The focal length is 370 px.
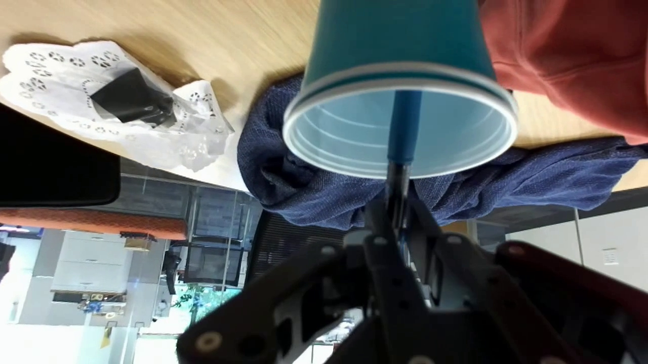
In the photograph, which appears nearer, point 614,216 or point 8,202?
point 8,202

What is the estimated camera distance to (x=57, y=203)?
608 millimetres

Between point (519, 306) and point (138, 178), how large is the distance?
3.679m

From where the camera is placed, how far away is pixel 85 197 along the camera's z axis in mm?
618

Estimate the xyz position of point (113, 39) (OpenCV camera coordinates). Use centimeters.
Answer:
(-16.3, -10.9, 28.3)

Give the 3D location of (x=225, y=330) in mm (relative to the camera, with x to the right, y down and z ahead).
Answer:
(-24, 34, 87)

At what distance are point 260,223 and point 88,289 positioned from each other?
4100mm

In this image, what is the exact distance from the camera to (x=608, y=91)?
19.7 centimetres

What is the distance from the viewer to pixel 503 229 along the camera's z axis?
4.235m

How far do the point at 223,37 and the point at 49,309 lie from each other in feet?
16.686

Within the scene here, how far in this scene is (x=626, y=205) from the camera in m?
3.162

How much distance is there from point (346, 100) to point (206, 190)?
11.752 ft

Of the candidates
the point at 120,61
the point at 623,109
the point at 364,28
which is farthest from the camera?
the point at 120,61

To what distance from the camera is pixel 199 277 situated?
12.011ft

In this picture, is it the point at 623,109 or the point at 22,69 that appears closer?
the point at 623,109

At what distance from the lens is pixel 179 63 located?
0.309m

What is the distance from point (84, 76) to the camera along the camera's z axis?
33.1cm

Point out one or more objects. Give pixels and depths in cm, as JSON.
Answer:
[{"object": "blue pen", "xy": [405, 127], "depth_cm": 14.6}]
